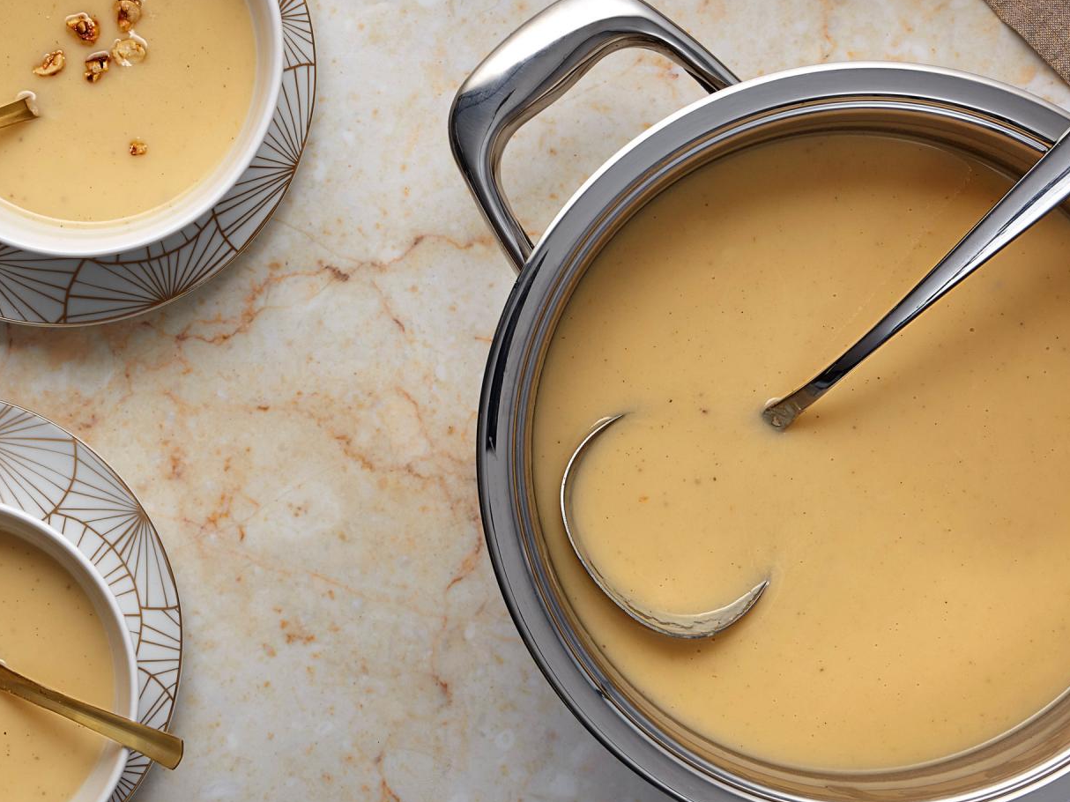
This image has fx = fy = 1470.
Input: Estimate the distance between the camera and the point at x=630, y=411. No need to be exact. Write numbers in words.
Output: forty-five centimetres
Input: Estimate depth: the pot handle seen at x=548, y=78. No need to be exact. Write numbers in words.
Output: forty-five centimetres
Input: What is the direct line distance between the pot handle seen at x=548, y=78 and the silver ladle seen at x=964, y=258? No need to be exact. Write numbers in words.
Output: thirteen centimetres
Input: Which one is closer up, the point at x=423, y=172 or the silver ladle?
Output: the silver ladle
